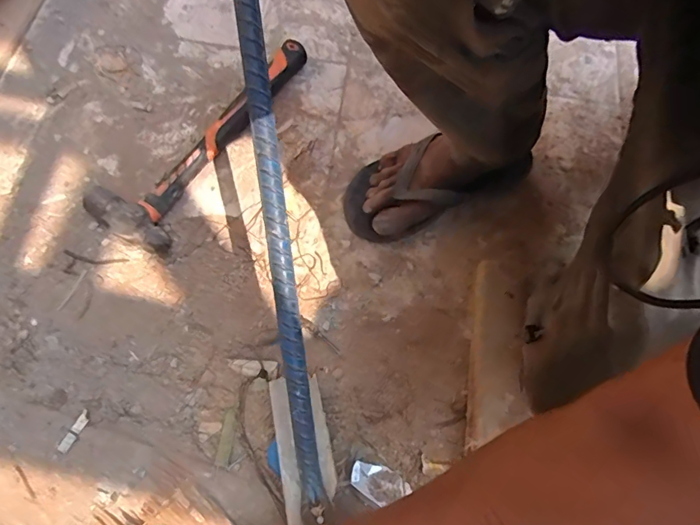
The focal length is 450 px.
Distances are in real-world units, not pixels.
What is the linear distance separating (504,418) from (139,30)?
2.368 feet

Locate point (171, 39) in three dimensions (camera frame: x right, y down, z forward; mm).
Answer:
(-266, -329, 678)

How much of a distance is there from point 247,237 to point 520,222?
1.162 ft

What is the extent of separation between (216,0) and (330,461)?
0.693 m

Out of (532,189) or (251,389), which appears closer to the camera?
(251,389)

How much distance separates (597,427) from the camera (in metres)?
0.238

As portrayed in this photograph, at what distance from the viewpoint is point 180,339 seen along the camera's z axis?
1.698ft

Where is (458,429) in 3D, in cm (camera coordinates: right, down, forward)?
(12.1, 18.9, 51.1)

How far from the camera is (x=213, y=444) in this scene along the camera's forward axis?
473 mm

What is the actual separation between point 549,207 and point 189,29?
1.893ft

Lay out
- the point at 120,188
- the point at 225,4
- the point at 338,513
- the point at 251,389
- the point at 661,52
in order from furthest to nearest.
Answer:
the point at 225,4 > the point at 120,188 > the point at 251,389 > the point at 338,513 > the point at 661,52

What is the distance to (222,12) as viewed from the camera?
0.711m

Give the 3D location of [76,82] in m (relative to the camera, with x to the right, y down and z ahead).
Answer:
(-0.387, -0.252, 0.632)

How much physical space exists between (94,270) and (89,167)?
0.481ft

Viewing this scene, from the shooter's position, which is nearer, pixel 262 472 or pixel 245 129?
pixel 262 472

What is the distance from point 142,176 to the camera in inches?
23.15

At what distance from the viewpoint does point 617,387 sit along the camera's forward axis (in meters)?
0.246

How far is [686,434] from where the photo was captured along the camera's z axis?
20.4 cm

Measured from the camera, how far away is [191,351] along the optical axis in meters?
0.509

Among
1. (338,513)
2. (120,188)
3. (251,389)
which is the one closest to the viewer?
(338,513)

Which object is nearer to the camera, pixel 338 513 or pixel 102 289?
pixel 338 513

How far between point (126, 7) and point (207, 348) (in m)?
0.549

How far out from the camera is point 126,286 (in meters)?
0.534
